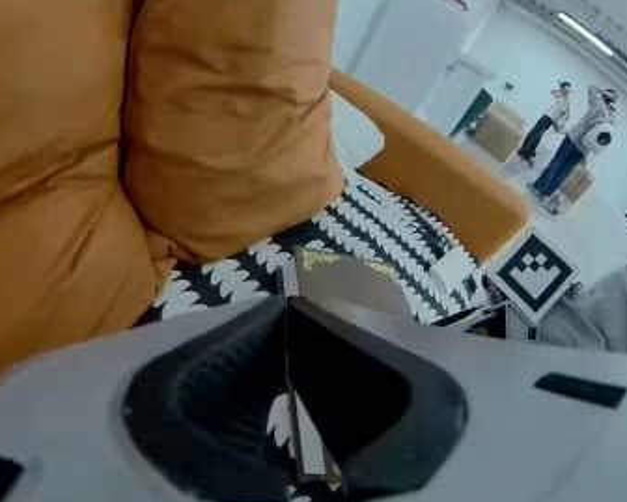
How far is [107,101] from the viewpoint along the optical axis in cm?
19.4

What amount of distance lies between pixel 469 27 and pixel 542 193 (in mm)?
3451

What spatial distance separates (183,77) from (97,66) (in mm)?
86

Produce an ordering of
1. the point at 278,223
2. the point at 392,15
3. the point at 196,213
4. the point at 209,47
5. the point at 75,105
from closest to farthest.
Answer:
the point at 75,105 < the point at 209,47 < the point at 196,213 < the point at 278,223 < the point at 392,15

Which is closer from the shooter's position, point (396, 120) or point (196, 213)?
point (196, 213)

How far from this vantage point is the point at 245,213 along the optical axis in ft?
1.10

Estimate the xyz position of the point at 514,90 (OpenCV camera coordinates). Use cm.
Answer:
(380.6, -262.9, 404.7)

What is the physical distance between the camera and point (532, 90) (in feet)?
12.66

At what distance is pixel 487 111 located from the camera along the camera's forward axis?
333.3cm

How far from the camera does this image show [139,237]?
261 mm

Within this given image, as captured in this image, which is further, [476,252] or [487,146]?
[487,146]

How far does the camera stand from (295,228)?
42.6 cm

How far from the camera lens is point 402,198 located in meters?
0.60

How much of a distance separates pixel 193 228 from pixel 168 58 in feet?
0.61

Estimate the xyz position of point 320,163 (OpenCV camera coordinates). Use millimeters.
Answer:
(11, -131, 412)

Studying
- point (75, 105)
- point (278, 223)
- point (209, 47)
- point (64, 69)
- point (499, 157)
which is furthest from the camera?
point (499, 157)

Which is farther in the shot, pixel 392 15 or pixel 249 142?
pixel 392 15

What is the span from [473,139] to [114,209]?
4.54 m

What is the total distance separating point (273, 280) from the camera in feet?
1.20

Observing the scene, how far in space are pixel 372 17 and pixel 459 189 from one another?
27.86 inches

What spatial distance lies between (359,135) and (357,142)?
0.02 meters

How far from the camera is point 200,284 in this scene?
0.32m

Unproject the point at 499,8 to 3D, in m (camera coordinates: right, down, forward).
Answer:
(3.594, -4.016, 3.369)
